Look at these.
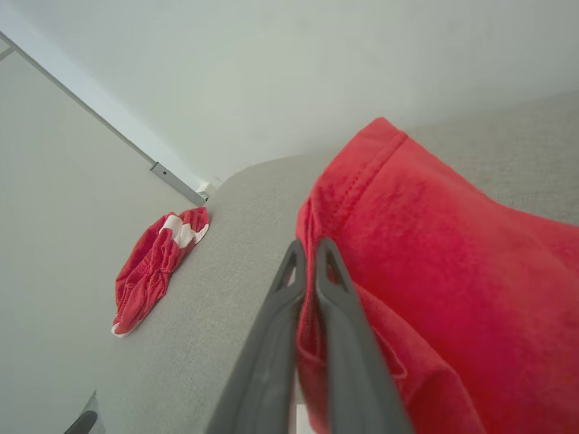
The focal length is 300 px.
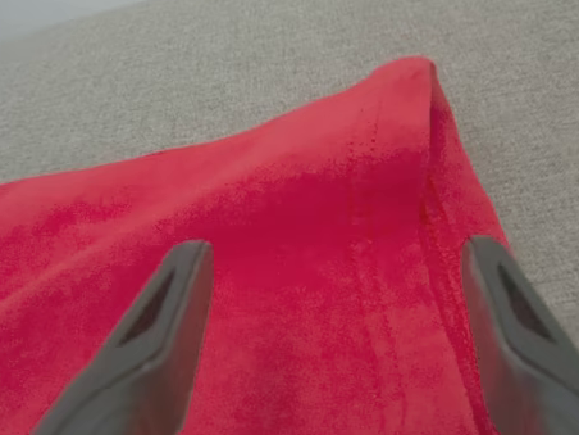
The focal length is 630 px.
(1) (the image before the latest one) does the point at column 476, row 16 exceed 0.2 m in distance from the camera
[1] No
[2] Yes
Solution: [2] Yes
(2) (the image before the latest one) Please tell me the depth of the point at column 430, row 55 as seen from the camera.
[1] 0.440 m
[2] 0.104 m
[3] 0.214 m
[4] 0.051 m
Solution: [1] 0.440 m
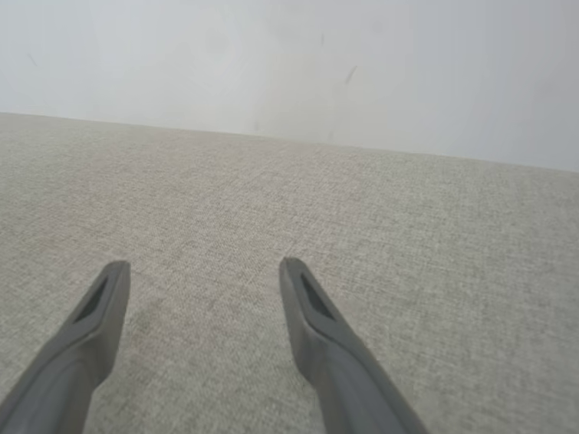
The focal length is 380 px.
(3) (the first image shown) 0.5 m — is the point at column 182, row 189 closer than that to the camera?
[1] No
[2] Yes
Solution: [1] No
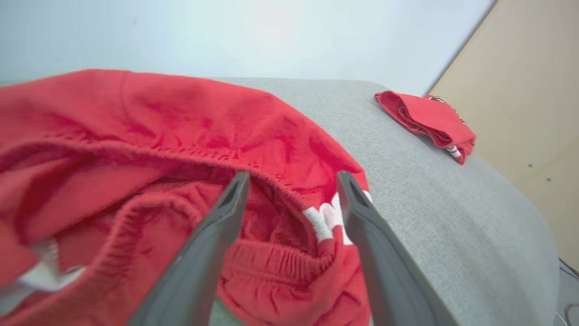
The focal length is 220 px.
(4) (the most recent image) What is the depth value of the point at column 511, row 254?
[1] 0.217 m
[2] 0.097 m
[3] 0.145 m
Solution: [1] 0.217 m
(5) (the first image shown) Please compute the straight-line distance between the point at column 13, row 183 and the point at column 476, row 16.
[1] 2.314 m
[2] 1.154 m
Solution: [2] 1.154 m
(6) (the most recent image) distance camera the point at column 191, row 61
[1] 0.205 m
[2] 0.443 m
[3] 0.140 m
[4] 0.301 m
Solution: [2] 0.443 m
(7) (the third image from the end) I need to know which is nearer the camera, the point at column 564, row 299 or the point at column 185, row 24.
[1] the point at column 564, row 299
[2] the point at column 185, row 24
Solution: [1] the point at column 564, row 299
